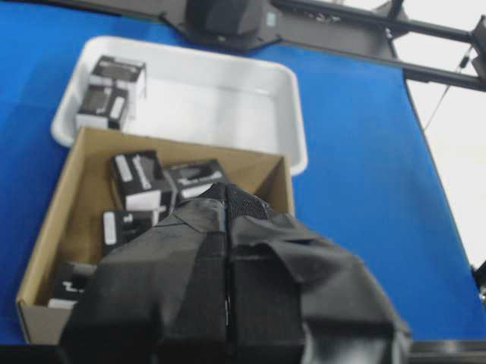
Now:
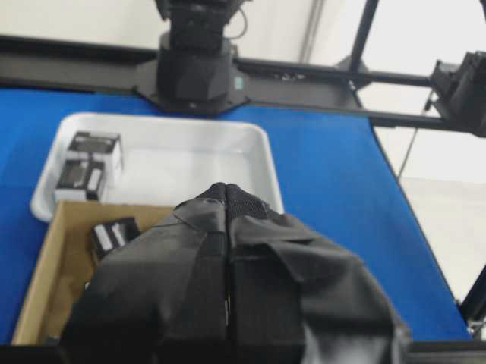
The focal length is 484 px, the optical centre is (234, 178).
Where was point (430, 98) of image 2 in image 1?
[467, 55]
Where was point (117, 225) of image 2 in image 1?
[138, 157]
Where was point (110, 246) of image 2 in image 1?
[130, 178]
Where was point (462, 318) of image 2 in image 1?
[475, 284]
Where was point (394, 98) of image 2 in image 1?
[426, 50]
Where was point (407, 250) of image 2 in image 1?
[428, 211]
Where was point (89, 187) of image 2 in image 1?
[112, 115]
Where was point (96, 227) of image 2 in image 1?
[117, 157]
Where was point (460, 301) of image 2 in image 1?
[476, 266]
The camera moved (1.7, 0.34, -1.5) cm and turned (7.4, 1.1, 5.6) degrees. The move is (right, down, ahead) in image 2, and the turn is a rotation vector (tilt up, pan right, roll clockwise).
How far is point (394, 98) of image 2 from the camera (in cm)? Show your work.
Match in image 1: (426, 50)
Lens distortion: small
With the camera's turn undone = (426, 50) rotated by (-7.4, -1.1, -5.6) degrees = (400, 99)
Shift in x = 400 − 394 = 6 px, too small to triangulate
Depth ≈ 164.1 cm
